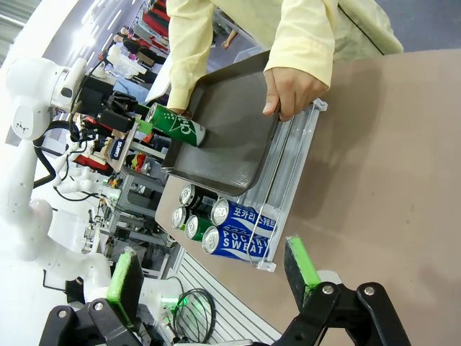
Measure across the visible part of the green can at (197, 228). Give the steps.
Physical size ≈ 5.1 cm
Edges: (194, 240), (201, 217)
Apparent size = √((201 − 194)² + (240 − 217)²) = 24 px
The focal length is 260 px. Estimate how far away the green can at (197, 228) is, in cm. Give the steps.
Depth = focal length × physical size / apparent size = 260 × 5.1 / 24 = 55.2 cm
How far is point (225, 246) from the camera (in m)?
0.458
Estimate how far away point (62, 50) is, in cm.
342.6
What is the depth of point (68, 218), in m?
2.308
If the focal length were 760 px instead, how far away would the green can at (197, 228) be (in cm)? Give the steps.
Depth = focal length × physical size / apparent size = 760 × 5.1 / 24 = 161.5 cm
